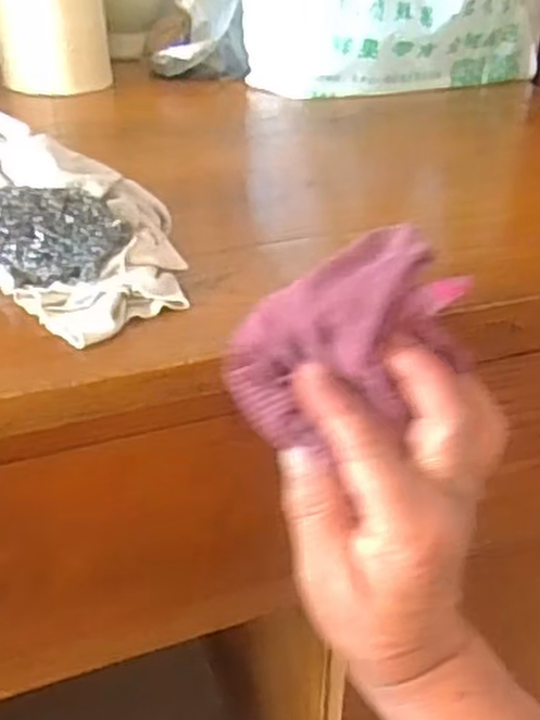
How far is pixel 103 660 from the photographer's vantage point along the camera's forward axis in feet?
1.432

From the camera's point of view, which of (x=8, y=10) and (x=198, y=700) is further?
(x=198, y=700)

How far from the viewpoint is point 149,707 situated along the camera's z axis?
0.997m

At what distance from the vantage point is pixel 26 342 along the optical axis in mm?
351

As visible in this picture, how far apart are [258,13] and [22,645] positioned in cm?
55.5

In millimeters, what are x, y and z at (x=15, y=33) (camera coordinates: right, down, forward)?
(-204, -264, 675)

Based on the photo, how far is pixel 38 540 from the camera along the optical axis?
0.390 metres

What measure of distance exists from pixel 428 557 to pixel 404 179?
19.58 inches

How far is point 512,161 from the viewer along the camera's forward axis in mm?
774

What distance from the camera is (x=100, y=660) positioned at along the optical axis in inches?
17.17

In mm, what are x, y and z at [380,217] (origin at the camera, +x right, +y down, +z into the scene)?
(104, -131, 739)

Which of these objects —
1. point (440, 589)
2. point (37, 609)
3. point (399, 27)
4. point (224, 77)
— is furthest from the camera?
point (224, 77)

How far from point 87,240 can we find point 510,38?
20.92 inches

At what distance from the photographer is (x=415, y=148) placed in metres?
0.736

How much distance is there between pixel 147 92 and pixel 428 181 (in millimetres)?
272

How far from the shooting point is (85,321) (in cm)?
35.6

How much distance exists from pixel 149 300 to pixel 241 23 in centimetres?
45.0

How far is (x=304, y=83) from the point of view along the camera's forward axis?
707mm

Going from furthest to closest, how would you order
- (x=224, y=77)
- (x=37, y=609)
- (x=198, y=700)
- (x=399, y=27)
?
(x=198, y=700), (x=224, y=77), (x=399, y=27), (x=37, y=609)

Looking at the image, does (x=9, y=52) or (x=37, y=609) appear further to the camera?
(x=9, y=52)

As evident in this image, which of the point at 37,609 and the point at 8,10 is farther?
the point at 8,10

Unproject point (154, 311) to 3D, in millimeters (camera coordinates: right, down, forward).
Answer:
(-52, -22, 370)

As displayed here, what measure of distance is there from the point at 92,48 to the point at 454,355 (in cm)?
50.1
